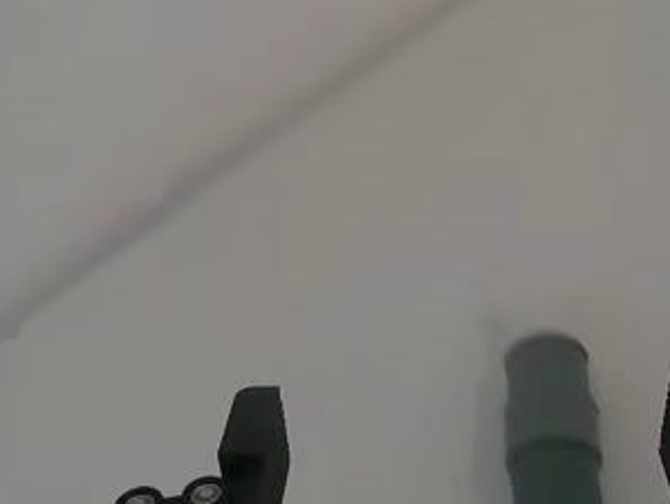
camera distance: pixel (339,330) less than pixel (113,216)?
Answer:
Yes.
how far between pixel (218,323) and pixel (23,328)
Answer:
0.082 m.
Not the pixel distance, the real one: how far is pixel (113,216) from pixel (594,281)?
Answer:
0.214 m.
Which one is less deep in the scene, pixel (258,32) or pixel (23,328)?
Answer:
Pixel (23,328).
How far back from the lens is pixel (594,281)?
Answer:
0.291 m.
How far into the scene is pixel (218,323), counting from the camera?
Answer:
0.326 m.
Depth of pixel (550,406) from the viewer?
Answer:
0.236 m.
